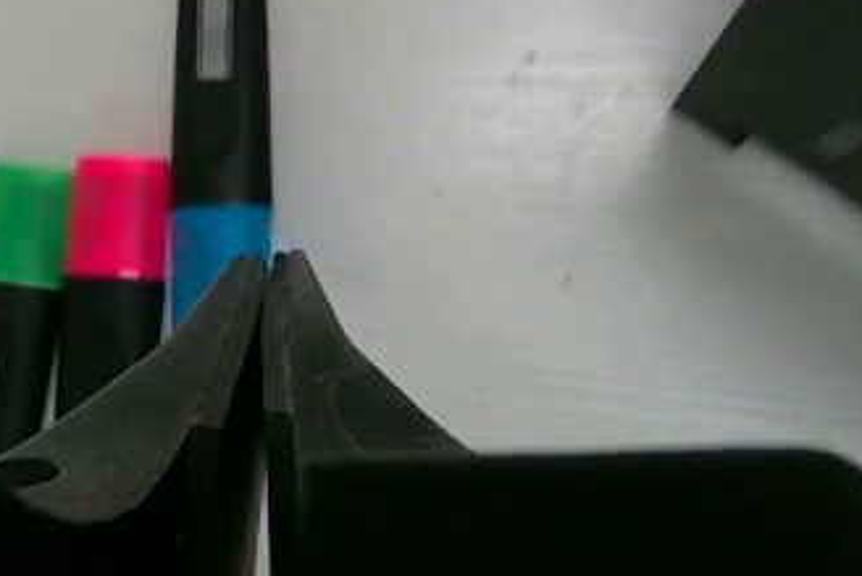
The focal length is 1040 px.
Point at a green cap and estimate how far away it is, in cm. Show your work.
Position in the image: (24, 198)
Endpoints: (15, 283), (24, 165)
Span in pixels = √((24 - 15)² + (283 - 165)²) = 118 px
Real span ≈ 3.2 cm
Depth = focal length × real span / span in pixels = 1040 × 3.2 / 118 = 28.2 cm
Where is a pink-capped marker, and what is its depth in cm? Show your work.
Position in the image: (119, 198)
Endpoints: (66, 283), (163, 291)
Span in pixels = √((163 - 66)² + (291 - 283)²) = 97 px
Real span ≈ 2.5 cm
Depth = focal length × real span / span in pixels = 1040 × 2.5 / 97 = 26.8 cm
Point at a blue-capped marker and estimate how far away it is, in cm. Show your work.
Position in the image: (224, 132)
Endpoints: (174, 135), (269, 135)
Span in pixels = 269 - 174 = 95 px
Real span ≈ 2.5 cm
Depth = focal length × real span / span in pixels = 1040 × 2.5 / 95 = 27.4 cm
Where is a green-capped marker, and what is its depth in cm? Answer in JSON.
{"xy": [6, 324], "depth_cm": 27.1}
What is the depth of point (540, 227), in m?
0.267
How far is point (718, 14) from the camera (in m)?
0.271
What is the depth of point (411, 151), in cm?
27.8
